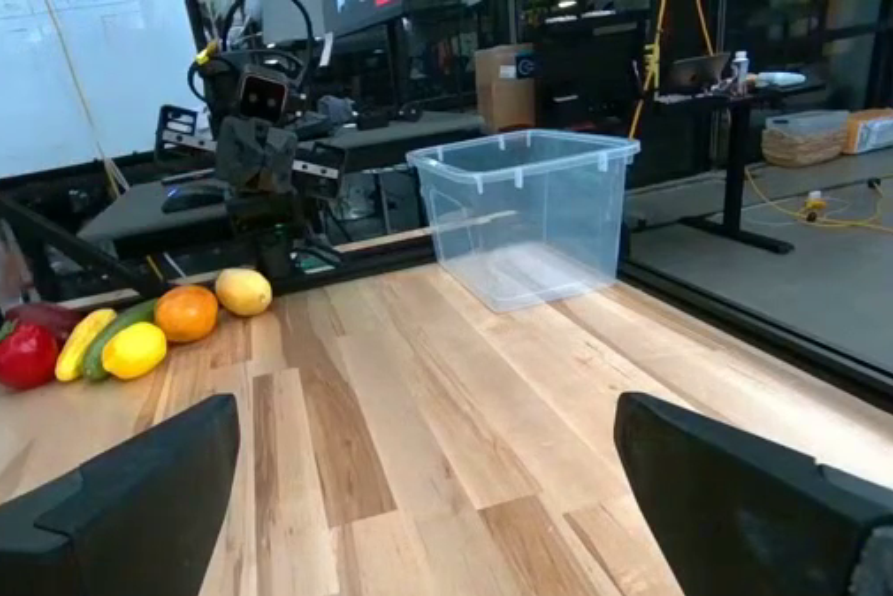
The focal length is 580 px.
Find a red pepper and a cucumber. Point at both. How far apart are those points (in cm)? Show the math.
Red pepper: at (22, 351), depth ≈ 58.0 cm
Cucumber: at (138, 315), depth ≈ 63.8 cm
Offset across the image ≈ 10.2 cm
Depth offset = 63.8 - 58.0 = 5.8 cm
Total distance = √(offset across the image² + depth offset²) = √(10.2² + 5.8²) = 11.7 cm
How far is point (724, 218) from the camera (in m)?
3.107
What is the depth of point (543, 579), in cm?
29.1
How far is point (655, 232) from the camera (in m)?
3.391
